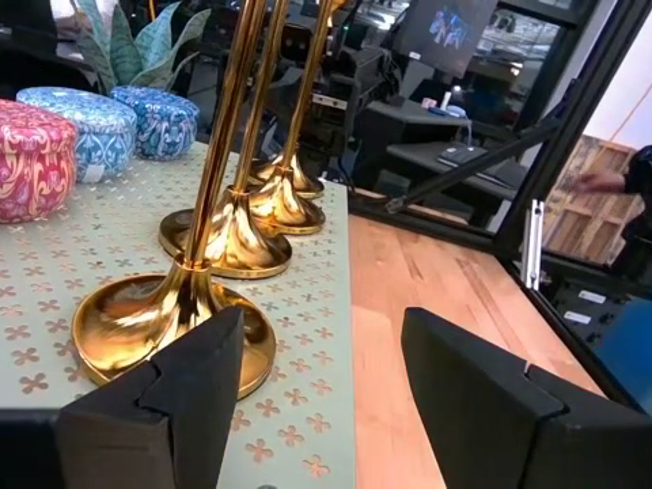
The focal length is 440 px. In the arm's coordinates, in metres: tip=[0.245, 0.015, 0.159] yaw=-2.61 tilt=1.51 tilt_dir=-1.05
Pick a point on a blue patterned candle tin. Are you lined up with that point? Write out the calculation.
Blue patterned candle tin: pixel (103, 117)
Going straight down, the gripper lands at: (272, 452)
Error right in the picture ≈ -0.115 m
Error up in the picture ≈ 0.160 m
Picture right, in the arm's axes = (cos(yaw), sin(yaw)) = (cos(-2.61), sin(-2.61)) = (-0.862, -0.507)
Picture up, in the arm's axes = (-sin(yaw), cos(yaw)) = (0.507, -0.862)
Move = error right × picture right + error up × picture up = -0.115 × (-0.862, -0.507) + 0.160 × (0.507, -0.862) = (0.180, -0.080) m
Goal = tip + move = (0.245, 0.015) + (0.180, -0.080) = (0.425, -0.065) m
Distance to move = √(0.180² + (-0.080)²) = 0.197 m
Lined up (within 0.02 m)? 0.197 ≥ 0.02, so no
